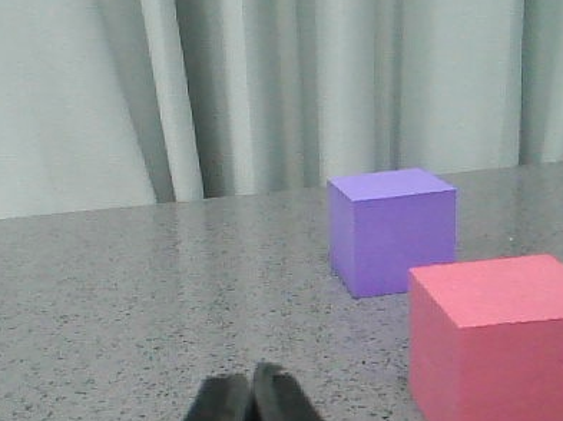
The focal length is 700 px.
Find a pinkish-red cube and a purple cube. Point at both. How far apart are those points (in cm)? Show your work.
Pinkish-red cube: pixel (519, 341), depth ≈ 23.9 cm
Purple cube: pixel (391, 218), depth ≈ 39.6 cm
Offset in the image plane ≈ 5.2 cm
Depth offset = 39.6 - 23.9 = 15.7 cm
Straight-line distance = √(offset in the image plane² + depth offset²) = √(5.2² + 15.7²) = 16.5 cm
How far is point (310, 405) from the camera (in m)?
0.106
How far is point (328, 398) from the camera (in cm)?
30.9
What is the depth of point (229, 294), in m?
0.433
